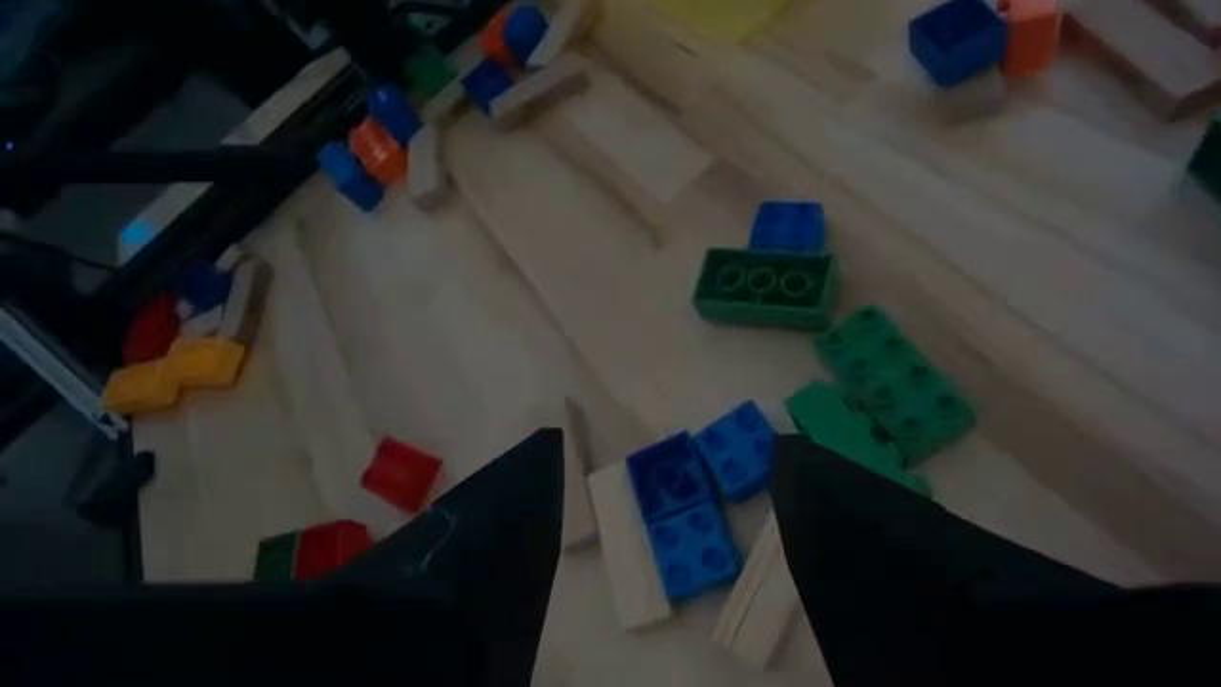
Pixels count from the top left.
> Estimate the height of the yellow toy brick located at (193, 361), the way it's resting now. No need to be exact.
2 centimetres
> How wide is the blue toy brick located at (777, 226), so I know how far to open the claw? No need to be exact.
3 centimetres
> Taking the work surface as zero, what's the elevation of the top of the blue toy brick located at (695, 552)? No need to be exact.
2 centimetres
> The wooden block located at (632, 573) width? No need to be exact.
2 centimetres
